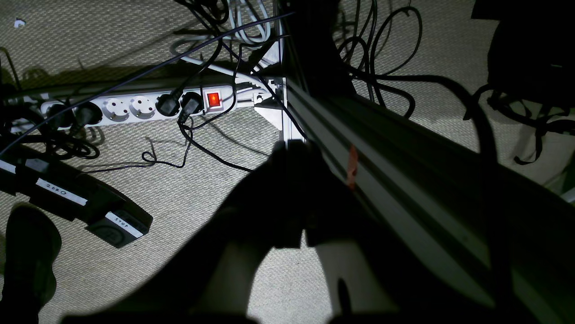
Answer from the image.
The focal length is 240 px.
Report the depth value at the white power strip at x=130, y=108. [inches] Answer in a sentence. The camera sees the white power strip at x=130, y=108 at a depth of 22.0 inches.
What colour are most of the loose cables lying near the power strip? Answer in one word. Black
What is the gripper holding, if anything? Nothing that can be seen
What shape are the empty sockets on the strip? Round
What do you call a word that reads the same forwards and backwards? A word that reads the same both ways is called a palindrome.
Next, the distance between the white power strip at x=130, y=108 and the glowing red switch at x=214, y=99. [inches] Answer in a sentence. In the real scene, the white power strip at x=130, y=108 and the glowing red switch at x=214, y=99 are separated by 7.4 inches, point to point.
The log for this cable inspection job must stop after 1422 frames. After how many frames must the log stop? The log must stop after 1422 frames.
